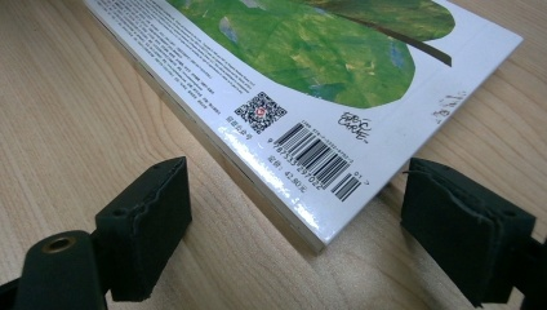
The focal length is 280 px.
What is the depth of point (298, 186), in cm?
9.2
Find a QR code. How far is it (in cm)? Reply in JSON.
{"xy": [261, 113], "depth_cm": 10.6}
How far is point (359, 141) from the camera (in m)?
0.099
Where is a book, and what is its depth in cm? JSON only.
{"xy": [318, 84], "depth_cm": 11.1}
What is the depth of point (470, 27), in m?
0.124
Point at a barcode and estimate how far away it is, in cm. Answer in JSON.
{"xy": [312, 154], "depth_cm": 9.7}
